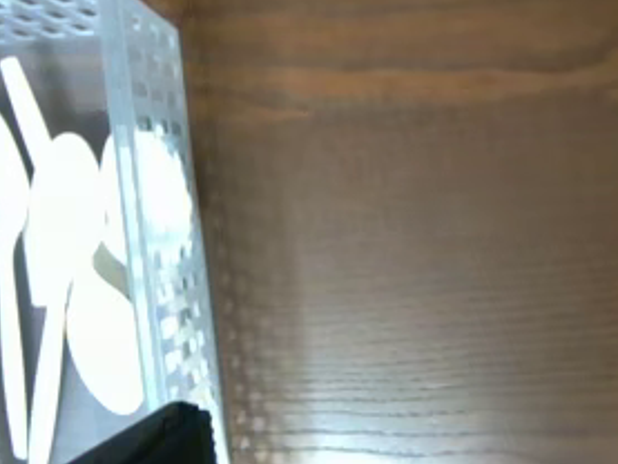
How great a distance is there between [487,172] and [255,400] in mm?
157

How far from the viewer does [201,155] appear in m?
0.36

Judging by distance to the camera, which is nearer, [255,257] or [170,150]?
[170,150]

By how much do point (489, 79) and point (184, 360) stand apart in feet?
0.60

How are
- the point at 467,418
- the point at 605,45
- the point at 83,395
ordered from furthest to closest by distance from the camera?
the point at 83,395, the point at 467,418, the point at 605,45

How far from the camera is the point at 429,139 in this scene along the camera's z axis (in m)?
0.34

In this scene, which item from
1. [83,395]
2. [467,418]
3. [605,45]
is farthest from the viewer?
[83,395]

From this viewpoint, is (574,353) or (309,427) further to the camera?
(309,427)

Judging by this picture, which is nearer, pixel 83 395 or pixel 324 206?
pixel 324 206

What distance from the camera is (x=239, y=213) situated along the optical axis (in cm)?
36.2

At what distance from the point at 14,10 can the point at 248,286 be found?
154 millimetres

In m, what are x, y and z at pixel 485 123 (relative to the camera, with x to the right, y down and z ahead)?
(0.084, -0.051, 0.334)

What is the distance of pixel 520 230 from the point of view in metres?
0.34

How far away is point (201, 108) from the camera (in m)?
0.36

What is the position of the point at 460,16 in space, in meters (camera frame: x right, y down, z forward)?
(0.072, -0.102, 0.332)

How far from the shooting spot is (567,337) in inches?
13.17

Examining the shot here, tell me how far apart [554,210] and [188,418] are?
0.890 ft

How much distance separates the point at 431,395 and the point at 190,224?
140mm

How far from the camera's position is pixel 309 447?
36.4 centimetres

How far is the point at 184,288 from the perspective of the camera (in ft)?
1.07

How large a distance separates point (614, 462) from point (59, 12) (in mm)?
324

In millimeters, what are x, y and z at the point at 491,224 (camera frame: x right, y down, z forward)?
(88, -4, 337)

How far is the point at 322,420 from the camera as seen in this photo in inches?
14.25
